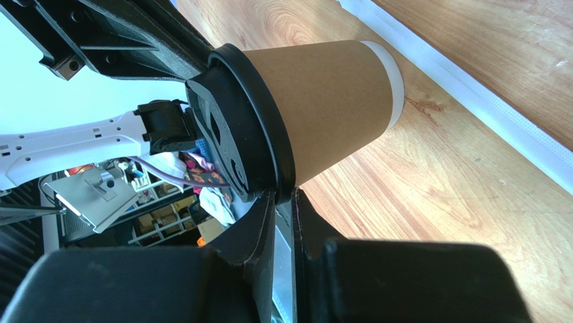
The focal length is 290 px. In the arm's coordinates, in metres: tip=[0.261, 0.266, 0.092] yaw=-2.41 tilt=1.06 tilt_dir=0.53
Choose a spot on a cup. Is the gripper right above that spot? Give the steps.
Cup: pixel (330, 101)
Where the gripper would land: (402, 141)
Error right in the image ≈ -0.009 m
Error up in the image ≈ 0.040 m
Image right, in the arm's axes = (cos(yaw), sin(yaw)) = (cos(-2.41), sin(-2.41)) = (-0.744, -0.668)
Image up, in the arm's axes = (-sin(yaw), cos(yaw)) = (0.668, -0.744)
Move = error right · image right + error up · image up = -0.009 · (-0.744, -0.668) + 0.040 · (0.668, -0.744) = (0.033, -0.024) m
Target = tip + move = (0.261, 0.266) + (0.033, -0.024) = (0.294, 0.242) m
Distance to move = √(0.033² + (-0.024)²) = 0.041 m
Lined up (within 0.02 m)? 0.041 ≥ 0.02, so no
